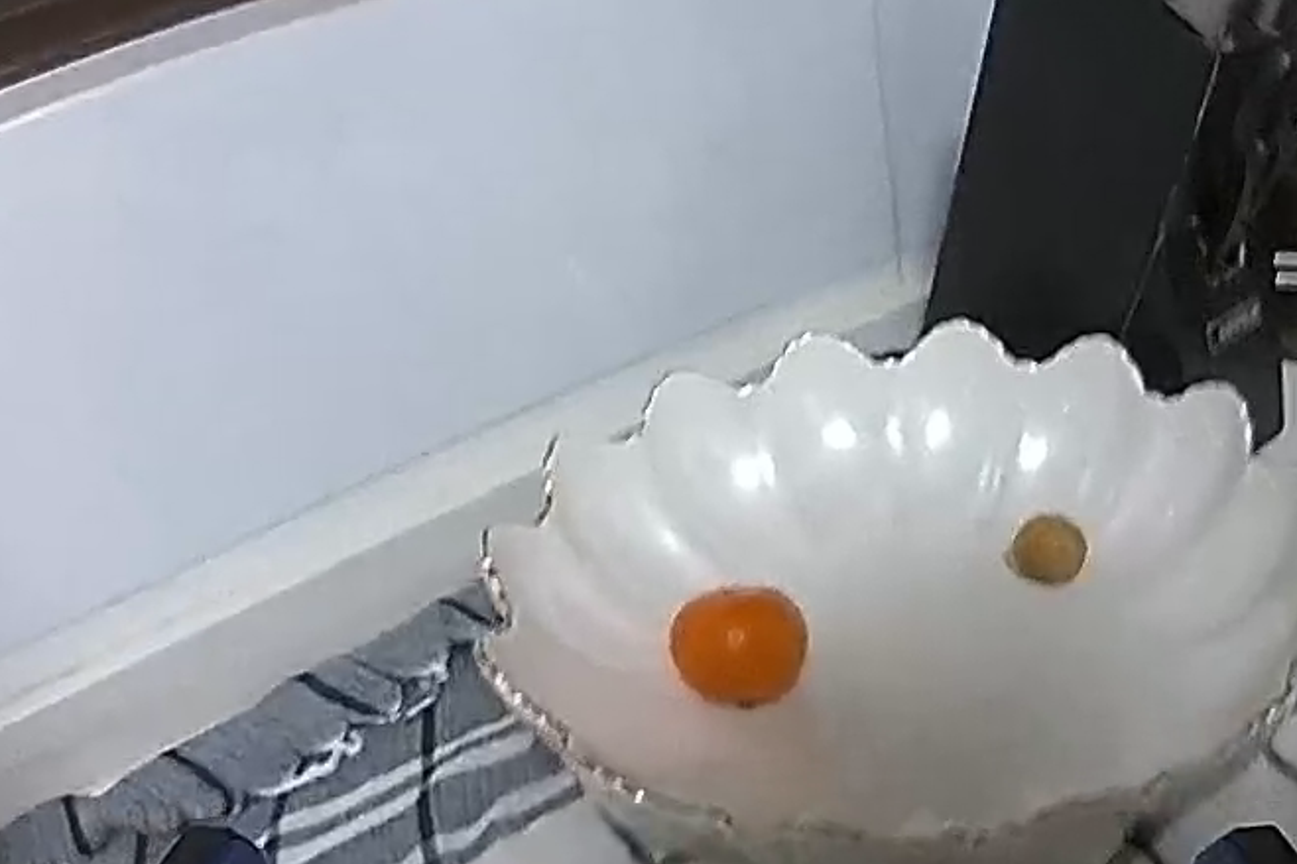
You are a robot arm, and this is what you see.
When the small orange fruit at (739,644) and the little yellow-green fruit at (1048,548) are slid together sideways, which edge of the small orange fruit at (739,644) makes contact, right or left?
right
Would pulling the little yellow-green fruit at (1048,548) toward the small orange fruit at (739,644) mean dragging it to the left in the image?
yes
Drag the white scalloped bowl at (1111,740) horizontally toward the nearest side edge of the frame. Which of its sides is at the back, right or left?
left
